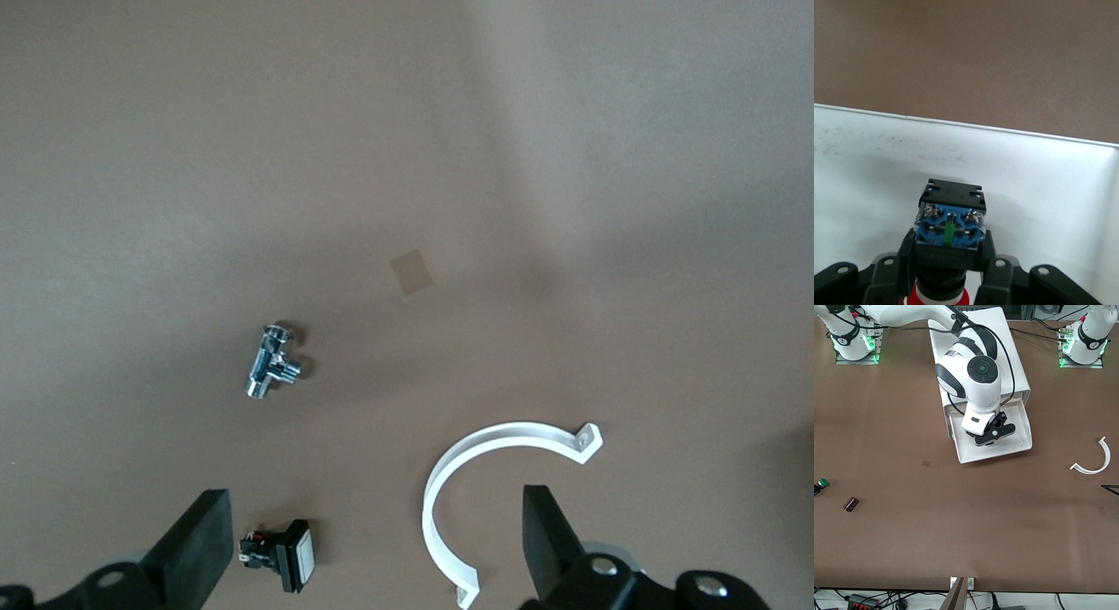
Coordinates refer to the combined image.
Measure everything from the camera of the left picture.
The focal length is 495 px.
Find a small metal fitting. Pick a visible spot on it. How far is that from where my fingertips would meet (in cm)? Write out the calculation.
Where the fingertips would meet: at (379, 497), depth ≈ 16.4 cm
Small metal fitting: at (270, 363), depth ≈ 38.7 cm
Ahead = object depth - fingertip depth = 38.7 - 16.4 = 22.3 cm
Right of the fingertips ≈ -10.0 cm
Down from the fingertips ≈ -2.1 cm
Straight-line distance = √(ahead² + right² + down²) = √(22.3² + (-10.0)² + (-2.1)²) = 24.5 cm
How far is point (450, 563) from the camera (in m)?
0.429
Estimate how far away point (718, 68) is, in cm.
32.8
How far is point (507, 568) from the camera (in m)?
0.440
